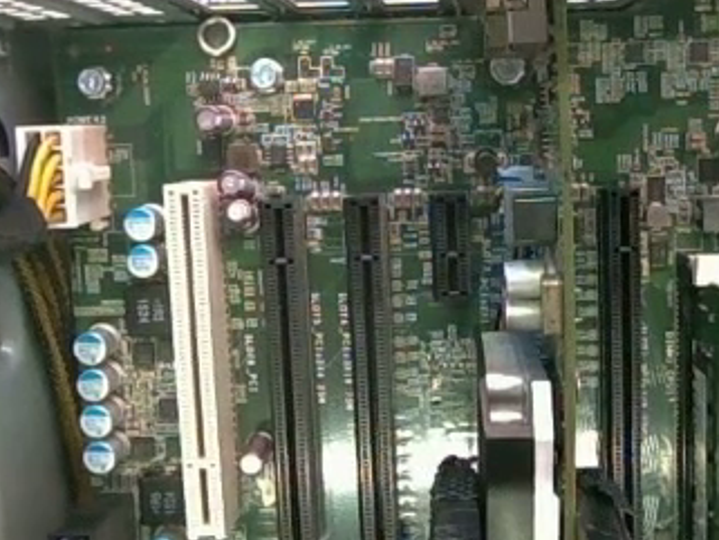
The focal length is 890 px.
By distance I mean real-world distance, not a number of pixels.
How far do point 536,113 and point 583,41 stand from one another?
2.1 cm

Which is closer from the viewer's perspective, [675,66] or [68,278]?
[675,66]

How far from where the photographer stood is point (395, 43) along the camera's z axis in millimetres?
211

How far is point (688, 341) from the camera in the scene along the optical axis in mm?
212

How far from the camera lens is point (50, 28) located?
0.217 m

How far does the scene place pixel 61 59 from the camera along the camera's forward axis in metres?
0.221

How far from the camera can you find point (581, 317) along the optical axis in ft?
0.704

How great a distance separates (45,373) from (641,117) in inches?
6.28

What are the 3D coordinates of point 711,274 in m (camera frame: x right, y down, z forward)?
(0.079, 0.001, 0.191)

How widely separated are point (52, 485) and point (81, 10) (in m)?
0.116

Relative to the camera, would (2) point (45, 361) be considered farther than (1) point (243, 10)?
Yes

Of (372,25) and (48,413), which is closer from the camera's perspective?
(372,25)

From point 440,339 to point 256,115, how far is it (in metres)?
0.071

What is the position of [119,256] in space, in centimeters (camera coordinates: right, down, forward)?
(-5.8, -0.4, 22.6)

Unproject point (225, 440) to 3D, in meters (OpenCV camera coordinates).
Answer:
(-0.032, 0.041, 0.223)

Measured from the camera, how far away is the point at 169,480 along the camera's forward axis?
0.764 ft

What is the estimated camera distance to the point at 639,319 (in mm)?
212

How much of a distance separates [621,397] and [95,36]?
0.156 metres

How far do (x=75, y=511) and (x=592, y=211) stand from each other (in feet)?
0.473

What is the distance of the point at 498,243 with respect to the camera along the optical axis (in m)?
0.215

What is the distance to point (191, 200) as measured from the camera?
0.211m
